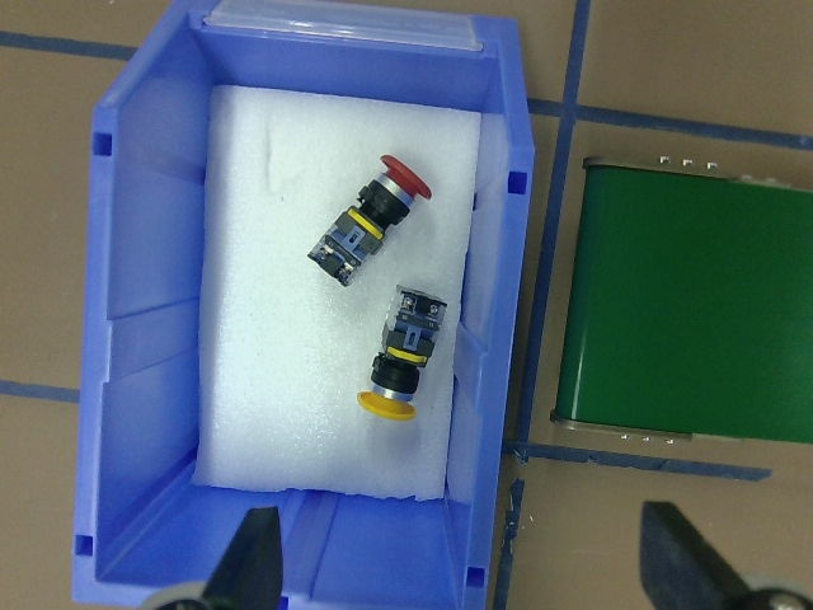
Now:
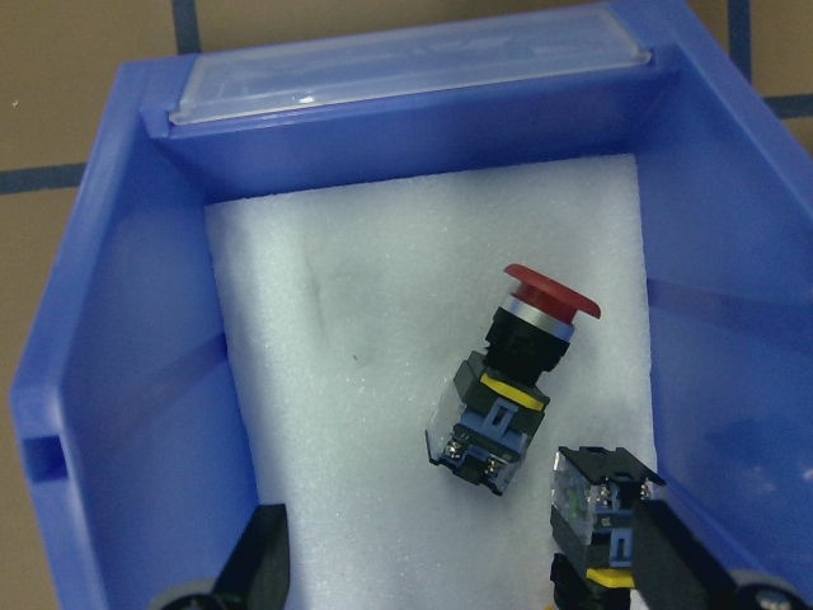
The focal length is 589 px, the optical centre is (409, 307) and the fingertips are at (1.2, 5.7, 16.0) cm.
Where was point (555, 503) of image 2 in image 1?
[387, 320]
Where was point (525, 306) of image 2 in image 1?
[388, 180]
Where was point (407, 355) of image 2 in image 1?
[315, 204]
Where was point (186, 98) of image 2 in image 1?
[217, 10]
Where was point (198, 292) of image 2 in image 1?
[196, 132]
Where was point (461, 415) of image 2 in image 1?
[332, 232]
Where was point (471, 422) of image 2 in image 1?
[337, 237]
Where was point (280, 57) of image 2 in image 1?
[283, 3]
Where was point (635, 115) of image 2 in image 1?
[477, 84]
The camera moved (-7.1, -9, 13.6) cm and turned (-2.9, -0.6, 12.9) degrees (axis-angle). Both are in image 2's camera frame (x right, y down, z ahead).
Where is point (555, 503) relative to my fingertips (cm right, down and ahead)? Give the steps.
Same point in image 1: (387, 320)
Lens distortion: small
Without the rotation = (387, 320) rotated by (2.9, 0.6, -12.9) degrees = (393, 294)
Parallax in y = 294 - 503 = -209 px
Pixels from centre = 294 - 307 = -13 px
Depth = (focal length · move down - pixels from centre · move ahead) / parallax = (589 · (-9) - (-13) · 13.6) / (-209) = (-5301 - (-176.8)) / (-209) = -5124.2 / (-209) = 24.5 cm
Right of the camera = (x - centre x) · depth / focal length = (555 - 409) · 24.5 / 589 = 6.1 cm
Down from the camera = (y - centre y) · depth / focal length = (503 - 307) · 24.5 / 589 = 8.2 cm
Offset = (right, down, depth) - fingertips = (6.1, 8.2, 24.5) - (1.2, 5.7, 16.0) = (4.9, 2.5, 8.5) cm
Between the fingers? no
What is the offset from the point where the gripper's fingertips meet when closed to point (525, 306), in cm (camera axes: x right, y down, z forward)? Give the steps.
Same point in image 1: (388, 180)
Lens distortion: small
Without the rotation = (388, 180) rotated by (2.9, 0.6, -12.9) degrees = (362, 156)
Parallax in x = 362 - 525 = -163 px
Pixels from centre = 362 - 409 = -47 px
Depth = (focal length · move right - pixels from centre · move ahead) / parallax = (589 · (-7.1) - (-47) · 13.6) / (-163) = (-4181.9 - (-639.2)) / (-163) = -3542.7 / (-163) = 21.7 cm
Right of the camera = (x - centre x) · depth / focal length = (525 - 409) · 21.7 / 589 = 4.3 cm
Down from the camera = (y - centre y) · depth / focal length = (306 - 307) · 21.7 / 589 = 0.0 cm
Offset = (right, down, depth) - fingertips = (4.3, 0.0, 21.7) - (1.2, 5.7, 16.0) = (3.1, -5.7, 5.7) cm
Between the fingers? no
